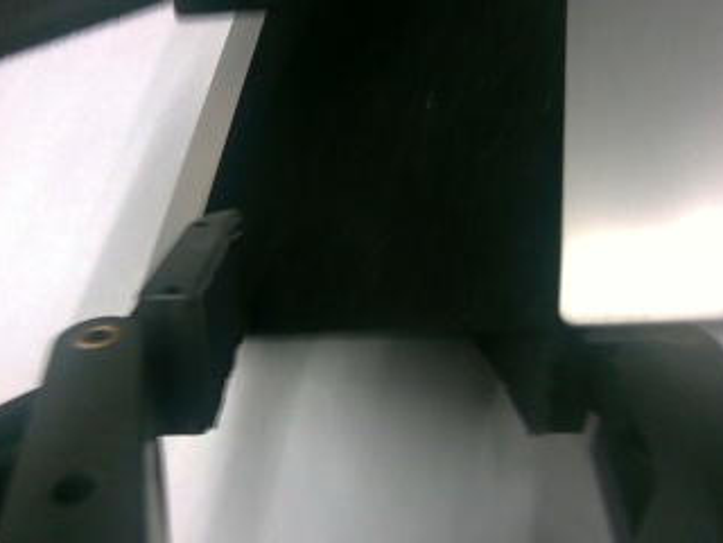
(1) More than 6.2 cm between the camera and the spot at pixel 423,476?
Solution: yes
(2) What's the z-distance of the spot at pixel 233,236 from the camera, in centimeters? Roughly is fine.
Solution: around 10 cm
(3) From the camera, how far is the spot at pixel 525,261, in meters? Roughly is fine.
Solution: around 0.09 m
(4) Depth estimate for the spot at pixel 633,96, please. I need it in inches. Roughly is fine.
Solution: around 4 in
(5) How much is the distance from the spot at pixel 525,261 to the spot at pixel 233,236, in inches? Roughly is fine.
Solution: around 2 in
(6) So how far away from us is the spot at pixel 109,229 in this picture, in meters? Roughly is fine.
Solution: around 0.18 m
